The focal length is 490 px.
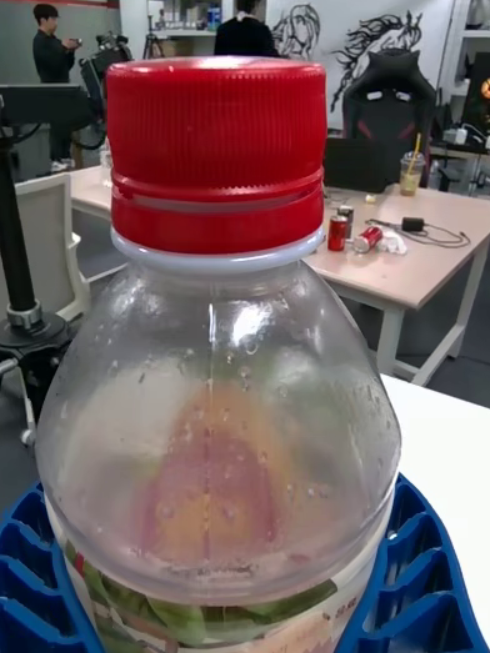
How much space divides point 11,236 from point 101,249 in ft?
9.967

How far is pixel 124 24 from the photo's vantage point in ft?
24.128

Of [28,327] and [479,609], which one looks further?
[28,327]

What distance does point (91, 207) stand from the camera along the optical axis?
1936 mm

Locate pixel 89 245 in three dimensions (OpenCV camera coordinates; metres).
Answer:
(-1.159, -0.606, 3.580)

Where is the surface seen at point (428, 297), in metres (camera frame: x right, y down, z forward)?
(0.474, -0.076, 1.287)

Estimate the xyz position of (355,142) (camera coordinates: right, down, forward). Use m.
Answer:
(0.463, -0.770, 2.029)

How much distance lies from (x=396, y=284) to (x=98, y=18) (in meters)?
7.664

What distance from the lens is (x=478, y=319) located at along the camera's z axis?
273.2 centimetres

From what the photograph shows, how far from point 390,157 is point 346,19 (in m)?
4.198

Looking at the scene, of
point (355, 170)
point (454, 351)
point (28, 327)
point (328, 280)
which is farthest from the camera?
point (454, 351)

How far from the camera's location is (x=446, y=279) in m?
1.382

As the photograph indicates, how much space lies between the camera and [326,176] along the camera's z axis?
7.073 feet

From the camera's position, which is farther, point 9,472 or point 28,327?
point 9,472

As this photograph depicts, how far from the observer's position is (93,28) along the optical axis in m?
6.987

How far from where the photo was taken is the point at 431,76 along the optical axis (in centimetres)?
511.8

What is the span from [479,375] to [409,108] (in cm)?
152.5

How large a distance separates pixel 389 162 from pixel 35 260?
57.29 inches

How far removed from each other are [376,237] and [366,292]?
0.294 meters

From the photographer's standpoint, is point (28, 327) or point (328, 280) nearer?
point (28, 327)

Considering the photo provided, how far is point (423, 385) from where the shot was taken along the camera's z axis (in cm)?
199.2

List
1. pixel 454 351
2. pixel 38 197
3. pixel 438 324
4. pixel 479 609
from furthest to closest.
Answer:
pixel 438 324 → pixel 454 351 → pixel 38 197 → pixel 479 609

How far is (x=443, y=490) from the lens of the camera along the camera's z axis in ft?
2.003
